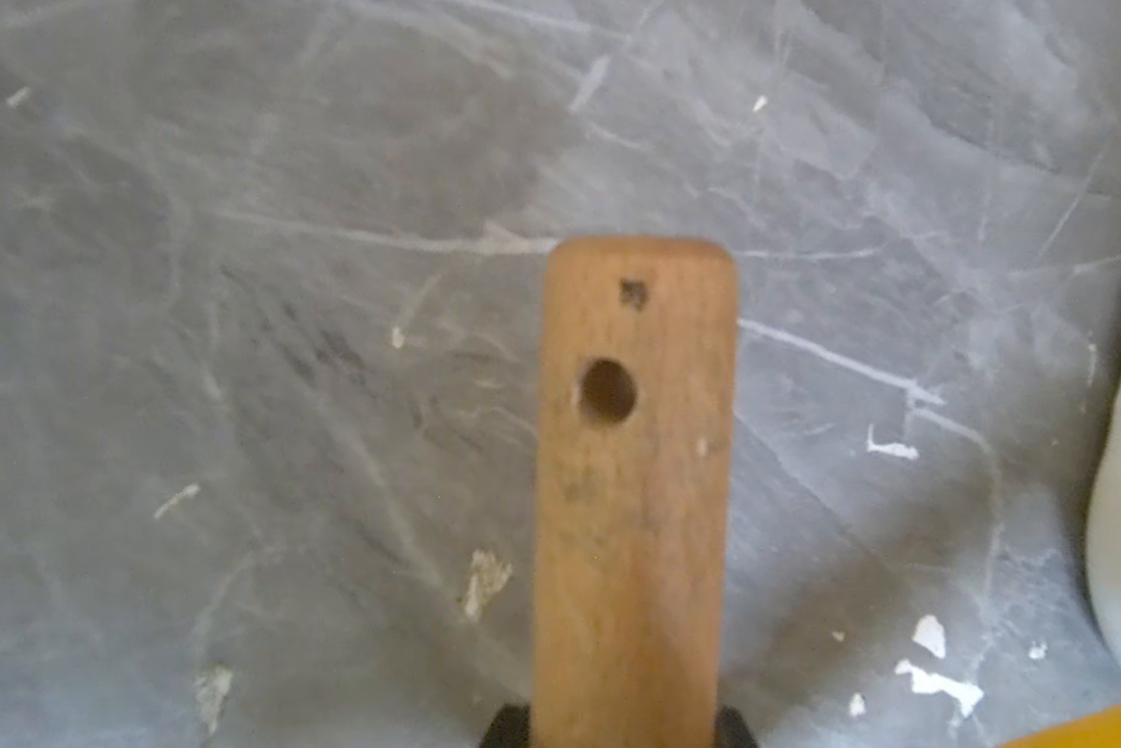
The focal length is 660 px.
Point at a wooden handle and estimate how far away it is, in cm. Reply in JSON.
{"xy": [636, 298], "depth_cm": 6.9}
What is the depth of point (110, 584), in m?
0.098
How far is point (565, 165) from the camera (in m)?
0.115
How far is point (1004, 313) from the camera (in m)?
0.144
